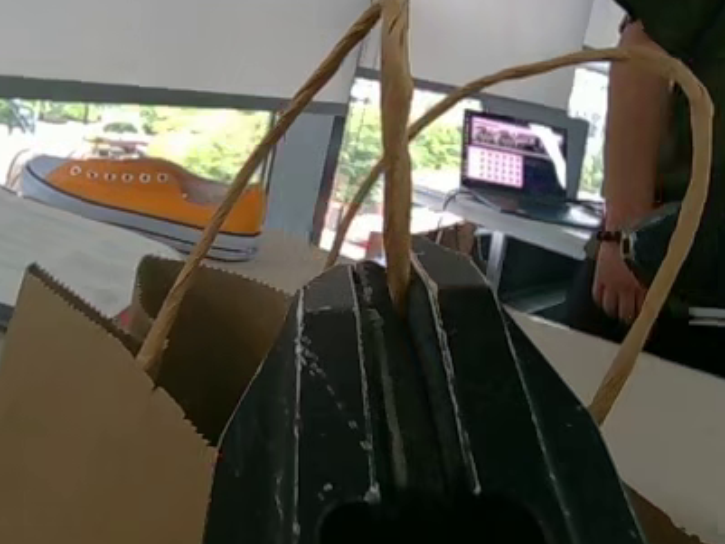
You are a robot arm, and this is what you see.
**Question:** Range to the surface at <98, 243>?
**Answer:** 56.6cm

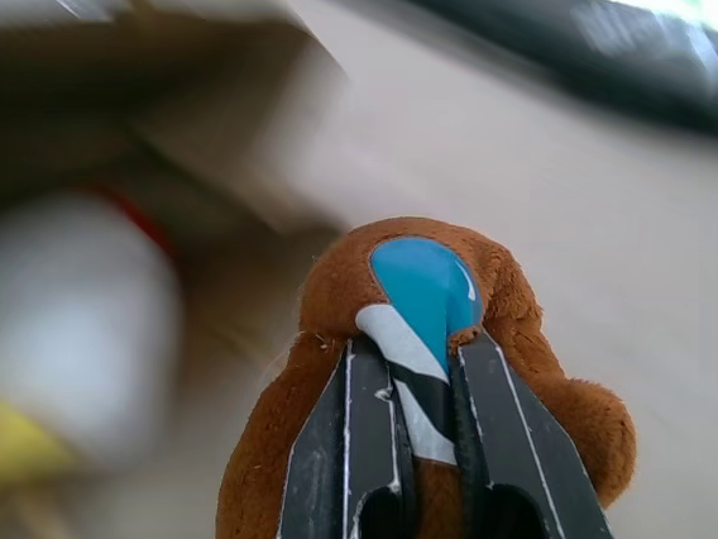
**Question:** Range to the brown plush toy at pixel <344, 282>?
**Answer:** 9.5cm

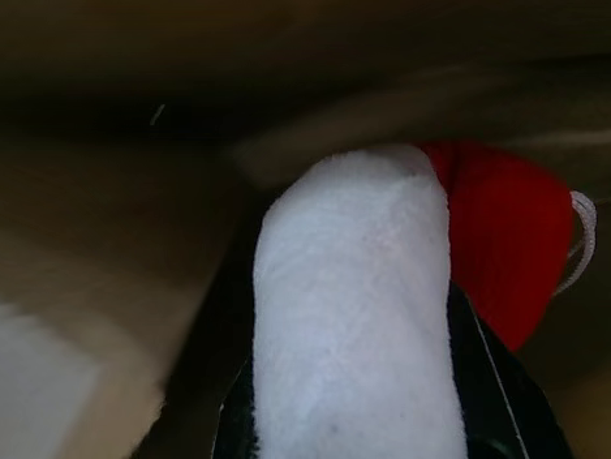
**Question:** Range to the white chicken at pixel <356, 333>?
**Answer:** 5.8cm

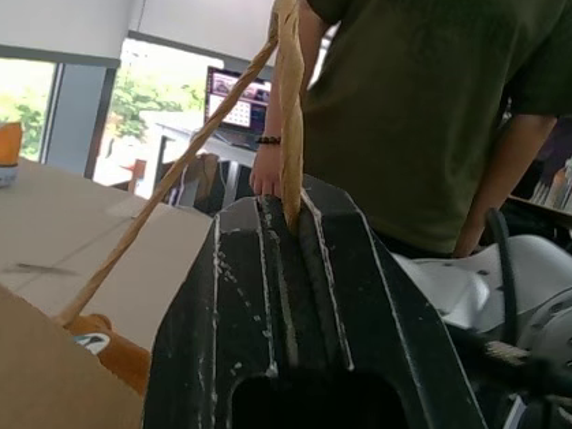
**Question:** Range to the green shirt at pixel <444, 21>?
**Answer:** 90.3cm

